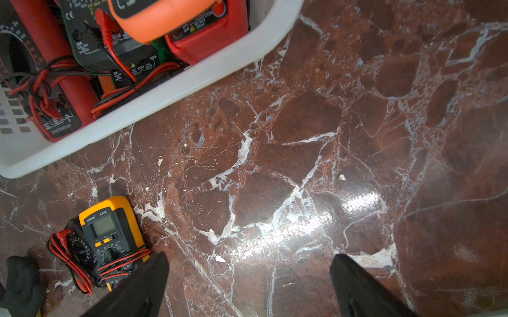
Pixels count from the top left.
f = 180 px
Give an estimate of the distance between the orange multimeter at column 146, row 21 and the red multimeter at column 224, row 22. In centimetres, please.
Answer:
5.9 centimetres
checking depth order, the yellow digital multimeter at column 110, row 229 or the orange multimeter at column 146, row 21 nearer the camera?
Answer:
the orange multimeter
